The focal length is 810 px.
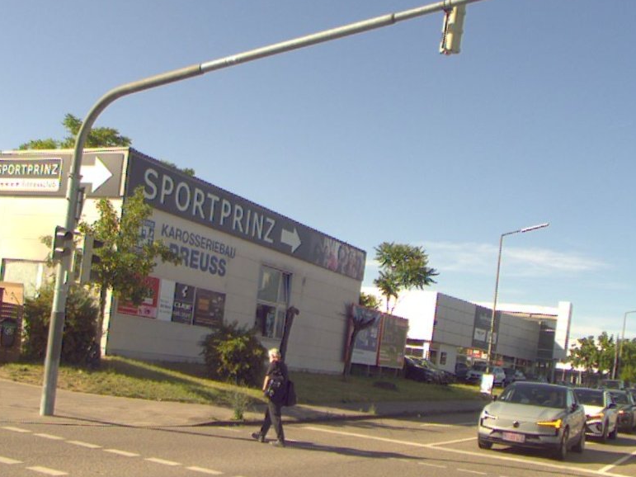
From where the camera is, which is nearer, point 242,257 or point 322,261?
point 242,257

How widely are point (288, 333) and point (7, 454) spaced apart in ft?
63.4

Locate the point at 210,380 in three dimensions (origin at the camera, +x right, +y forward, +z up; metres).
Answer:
(-3.22, 24.12, -4.08)

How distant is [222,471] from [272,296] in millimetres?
22236

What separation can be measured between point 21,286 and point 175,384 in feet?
15.5

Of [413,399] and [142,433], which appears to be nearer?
[142,433]

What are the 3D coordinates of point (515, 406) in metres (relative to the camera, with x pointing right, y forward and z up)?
(4.37, 18.29, -3.61)

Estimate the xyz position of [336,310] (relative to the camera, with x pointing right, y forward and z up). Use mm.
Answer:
(848, 37949, -3239)

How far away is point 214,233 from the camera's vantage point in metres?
28.6

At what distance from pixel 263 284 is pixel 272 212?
8.85ft

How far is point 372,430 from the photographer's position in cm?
2012

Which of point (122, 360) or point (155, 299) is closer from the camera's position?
point (122, 360)

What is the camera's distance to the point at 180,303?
88.0ft

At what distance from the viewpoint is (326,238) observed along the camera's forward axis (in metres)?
36.4

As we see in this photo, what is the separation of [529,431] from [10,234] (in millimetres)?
17356

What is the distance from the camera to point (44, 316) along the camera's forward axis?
20.8m

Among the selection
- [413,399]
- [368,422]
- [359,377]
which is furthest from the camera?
[359,377]

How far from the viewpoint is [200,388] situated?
853 inches

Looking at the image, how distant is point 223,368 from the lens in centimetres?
2409

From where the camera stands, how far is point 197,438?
1388cm

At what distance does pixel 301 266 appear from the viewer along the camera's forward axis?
1362 inches

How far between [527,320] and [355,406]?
170ft

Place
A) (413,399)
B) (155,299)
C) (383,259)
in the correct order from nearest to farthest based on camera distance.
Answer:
(155,299) < (413,399) < (383,259)
